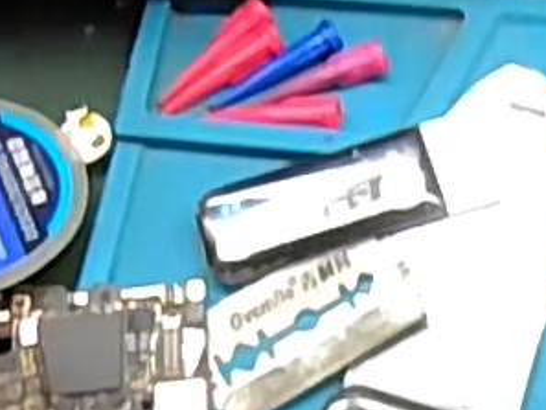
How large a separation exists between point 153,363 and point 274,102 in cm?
5.6

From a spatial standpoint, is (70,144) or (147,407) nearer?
(147,407)

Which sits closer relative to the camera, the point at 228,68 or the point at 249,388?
the point at 249,388

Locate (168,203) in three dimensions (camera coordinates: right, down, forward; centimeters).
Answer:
(-2.0, 0.0, 22.2)

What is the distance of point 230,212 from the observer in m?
0.216

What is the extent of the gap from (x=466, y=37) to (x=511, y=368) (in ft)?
0.225

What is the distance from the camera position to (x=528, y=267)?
20.7 cm

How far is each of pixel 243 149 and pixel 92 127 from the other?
0.030 meters

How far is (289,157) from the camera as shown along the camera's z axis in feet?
0.727

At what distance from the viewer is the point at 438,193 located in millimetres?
211

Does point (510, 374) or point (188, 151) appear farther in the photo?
point (188, 151)

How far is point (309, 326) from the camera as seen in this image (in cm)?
20.8

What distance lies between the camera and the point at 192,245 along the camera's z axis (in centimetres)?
21.7

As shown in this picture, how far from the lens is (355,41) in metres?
0.233

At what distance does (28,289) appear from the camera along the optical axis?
0.705ft

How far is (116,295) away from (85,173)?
26 mm

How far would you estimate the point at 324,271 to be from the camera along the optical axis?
0.693 feet

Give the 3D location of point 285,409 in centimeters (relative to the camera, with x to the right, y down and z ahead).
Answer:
(0.2, 3.5, 20.3)

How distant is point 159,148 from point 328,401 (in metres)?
0.061

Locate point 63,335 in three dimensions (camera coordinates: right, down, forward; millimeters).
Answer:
(-37, 23, 210)

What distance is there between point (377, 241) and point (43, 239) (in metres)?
0.060
